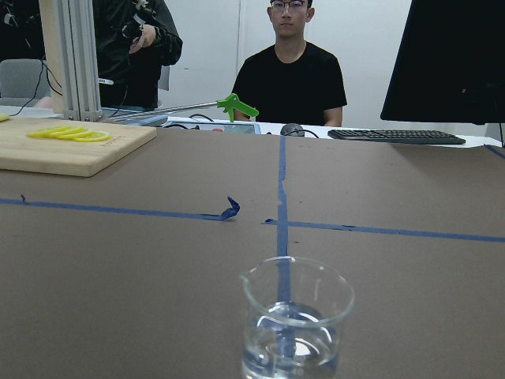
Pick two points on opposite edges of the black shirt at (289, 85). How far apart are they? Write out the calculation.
Real span ~ 51.2 cm
Edges: (233, 91), (343, 81)
Span in pixels = sqrt((343 - 233)**2 + (91 - 81)**2) = 110 px
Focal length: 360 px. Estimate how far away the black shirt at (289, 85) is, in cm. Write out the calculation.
Depth = focal length * real span / span in pixels = 360 * 51.2 / 110 = 167.6 cm
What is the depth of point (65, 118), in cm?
71.9
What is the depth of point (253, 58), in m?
1.698
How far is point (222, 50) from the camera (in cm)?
250.4
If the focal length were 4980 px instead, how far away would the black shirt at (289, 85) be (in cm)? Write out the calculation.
Depth = focal length * real span / span in pixels = 4980 * 51.2 / 110 = 2318.0 cm
